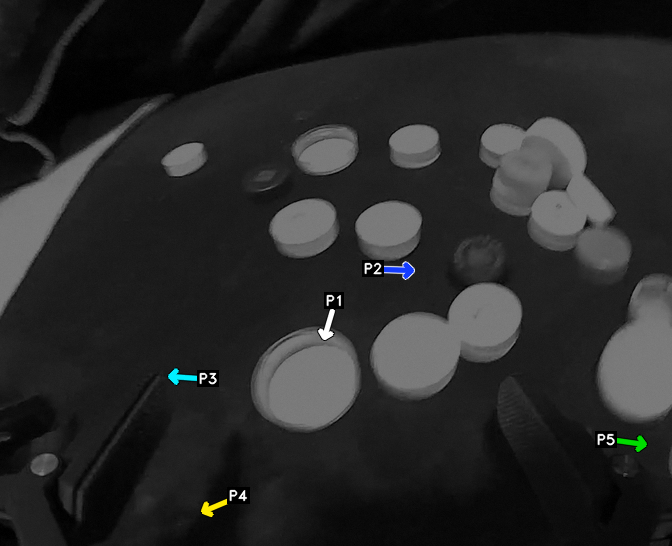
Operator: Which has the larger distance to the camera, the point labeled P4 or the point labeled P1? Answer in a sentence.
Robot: The point labeled P1 is further away.
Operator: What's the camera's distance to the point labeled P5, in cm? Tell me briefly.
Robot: 11.3 cm or so.
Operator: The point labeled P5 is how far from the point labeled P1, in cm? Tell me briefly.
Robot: 14.5 cm
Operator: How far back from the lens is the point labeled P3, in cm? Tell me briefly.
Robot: 18.2 cm from the camera.
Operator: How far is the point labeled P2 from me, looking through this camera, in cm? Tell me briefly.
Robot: Somewhere near 19.2 cm.
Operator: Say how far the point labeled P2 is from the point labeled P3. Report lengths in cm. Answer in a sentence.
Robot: They're about 12.7 cm apart.
